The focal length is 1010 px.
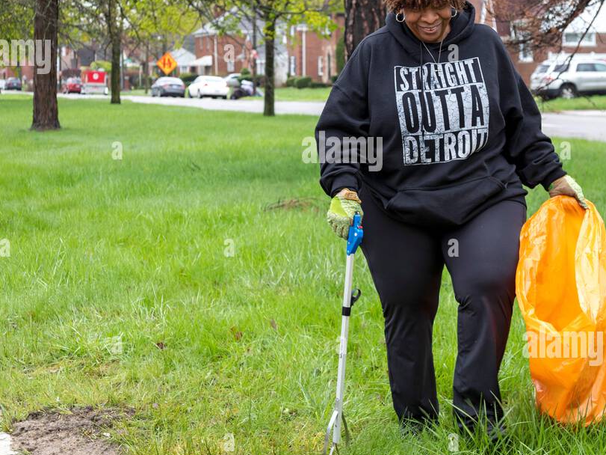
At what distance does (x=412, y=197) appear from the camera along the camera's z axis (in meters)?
3.52

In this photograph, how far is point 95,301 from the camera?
19.9 ft

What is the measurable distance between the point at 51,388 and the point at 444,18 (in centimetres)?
241

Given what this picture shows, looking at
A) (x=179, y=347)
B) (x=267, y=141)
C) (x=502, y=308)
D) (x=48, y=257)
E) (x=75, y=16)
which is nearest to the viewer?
(x=502, y=308)

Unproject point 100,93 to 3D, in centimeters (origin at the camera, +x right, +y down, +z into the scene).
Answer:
(-1532, -1016, 7674)

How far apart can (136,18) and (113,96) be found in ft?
31.6

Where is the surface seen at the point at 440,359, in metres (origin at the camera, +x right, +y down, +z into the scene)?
(0.62, 0.60, 4.59)

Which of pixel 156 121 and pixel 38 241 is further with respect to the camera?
pixel 156 121

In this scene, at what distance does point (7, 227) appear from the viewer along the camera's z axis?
8.70m

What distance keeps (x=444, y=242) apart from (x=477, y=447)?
0.72 metres

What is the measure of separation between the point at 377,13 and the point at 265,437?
7209 mm

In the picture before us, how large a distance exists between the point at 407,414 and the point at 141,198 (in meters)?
6.80

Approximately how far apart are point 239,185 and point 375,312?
19.5 ft

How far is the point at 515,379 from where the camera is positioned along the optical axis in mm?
4314

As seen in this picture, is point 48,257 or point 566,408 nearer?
point 566,408

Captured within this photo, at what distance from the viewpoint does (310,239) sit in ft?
24.7

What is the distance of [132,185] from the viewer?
1125 cm

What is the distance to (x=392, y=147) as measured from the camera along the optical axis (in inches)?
141

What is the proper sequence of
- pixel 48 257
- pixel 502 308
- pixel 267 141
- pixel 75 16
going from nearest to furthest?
1. pixel 502 308
2. pixel 48 257
3. pixel 267 141
4. pixel 75 16

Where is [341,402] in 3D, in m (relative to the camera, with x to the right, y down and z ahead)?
(0.13, 0.58, 3.41)

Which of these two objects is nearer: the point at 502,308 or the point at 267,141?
the point at 502,308

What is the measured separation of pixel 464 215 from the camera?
352 centimetres

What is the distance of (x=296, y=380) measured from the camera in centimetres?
447
